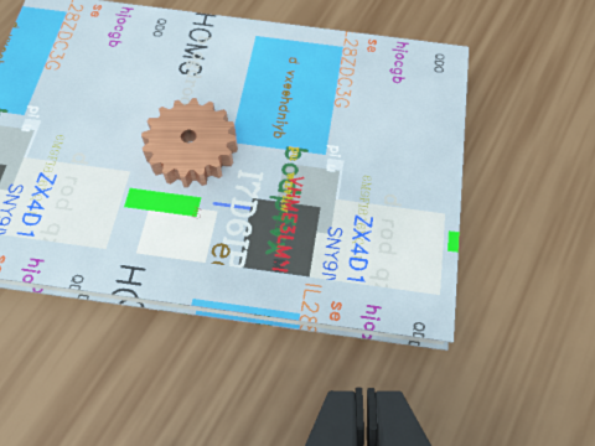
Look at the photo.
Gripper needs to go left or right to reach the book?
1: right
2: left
2
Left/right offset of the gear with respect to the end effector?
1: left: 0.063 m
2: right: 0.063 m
1
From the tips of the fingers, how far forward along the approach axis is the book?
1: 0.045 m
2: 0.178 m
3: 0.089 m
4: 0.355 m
3
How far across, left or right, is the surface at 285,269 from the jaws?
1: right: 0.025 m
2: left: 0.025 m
2
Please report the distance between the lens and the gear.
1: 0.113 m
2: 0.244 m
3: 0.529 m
2
